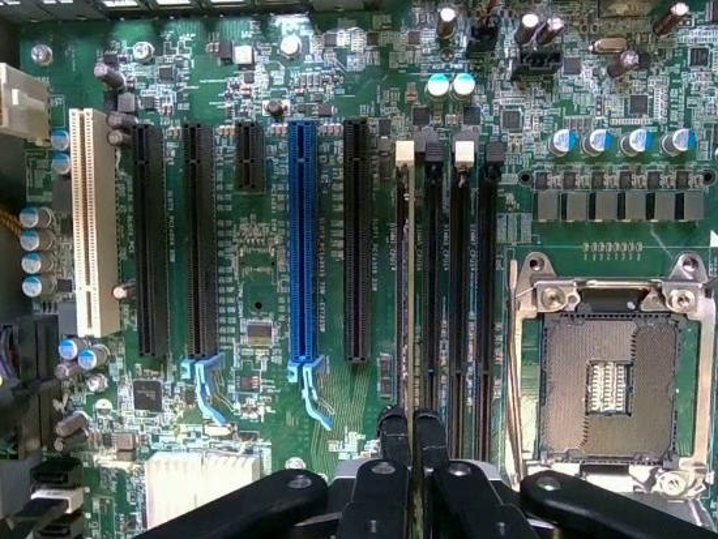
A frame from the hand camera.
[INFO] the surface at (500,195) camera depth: 8 inches
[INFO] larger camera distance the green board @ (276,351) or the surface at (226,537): the green board @ (276,351)
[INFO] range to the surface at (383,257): 8 inches
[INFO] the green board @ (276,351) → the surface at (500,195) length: 4 inches
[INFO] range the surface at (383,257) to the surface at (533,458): 4 inches
